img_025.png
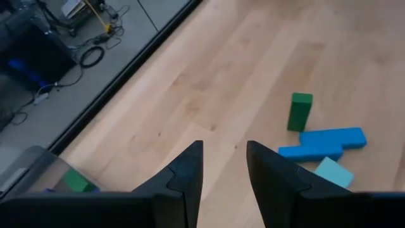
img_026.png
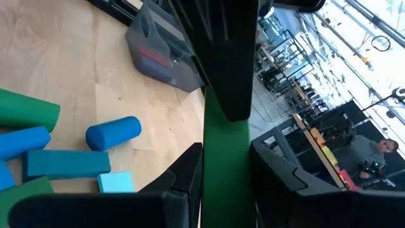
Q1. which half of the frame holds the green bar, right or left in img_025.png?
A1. Right

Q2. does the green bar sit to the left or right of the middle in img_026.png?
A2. Left

